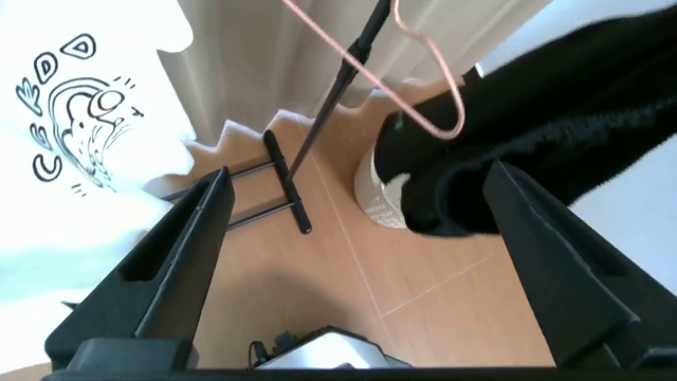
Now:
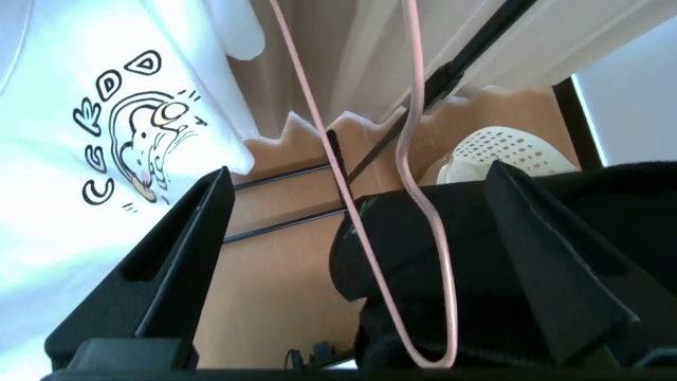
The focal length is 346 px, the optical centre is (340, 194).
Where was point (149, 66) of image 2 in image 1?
[84, 49]
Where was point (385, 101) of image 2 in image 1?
[316, 92]
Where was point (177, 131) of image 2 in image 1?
[113, 124]
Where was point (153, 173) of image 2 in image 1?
[95, 164]
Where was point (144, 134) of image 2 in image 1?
[82, 124]
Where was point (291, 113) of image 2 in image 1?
[227, 122]
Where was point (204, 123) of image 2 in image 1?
[141, 114]
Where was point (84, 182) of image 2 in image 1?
[33, 155]
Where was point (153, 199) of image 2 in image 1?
[100, 185]
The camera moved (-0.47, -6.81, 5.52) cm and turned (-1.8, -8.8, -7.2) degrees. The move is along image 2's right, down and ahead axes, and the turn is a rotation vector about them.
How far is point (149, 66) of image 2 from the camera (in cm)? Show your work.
In image 1: (84, 49)
Lens distortion: too large to triangulate
Estimated depth ≈ 32.9 cm
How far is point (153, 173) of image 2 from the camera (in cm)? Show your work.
In image 1: (95, 164)
Lens distortion: small
With the camera's turn undone = (95, 164) rotated by (1.8, 8.8, 7.2) degrees = (172, 131)
Parallax in y = 131 − 173 = -42 px
Pixels from centre = 131 − 194 = -63 px
Depth = (focal length × move down − pixels from centre × move ahead) / parallax = (346 × (-6.81) − (-63) × 5.52) / (-42) = (-2356.26 − (-347.76)) / (-42) = -2008.5 / (-42) = 47.8 cm
